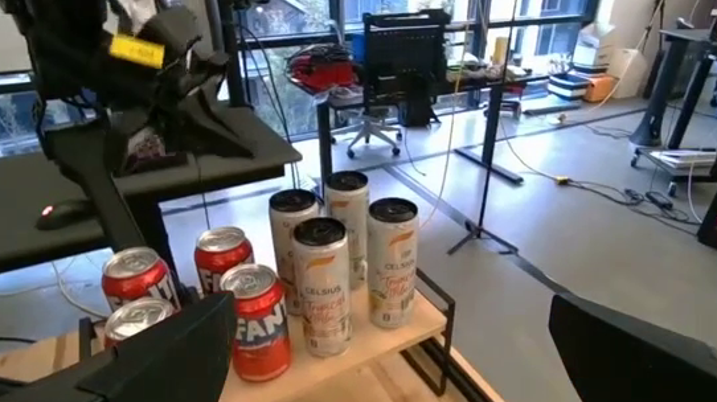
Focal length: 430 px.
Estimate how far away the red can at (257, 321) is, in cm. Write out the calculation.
Real span ≈ 12.6 cm
Endpoints: (249, 265), (266, 380)
Span in pixels = √((266 - 249)² + (380 - 265)²) = 116 px
Distance = focal length · real span / span in pixels = 430 · 12.6 / 116 = 46.7 cm
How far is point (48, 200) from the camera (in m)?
1.012
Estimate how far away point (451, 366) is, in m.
0.645
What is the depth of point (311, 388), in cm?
46.6
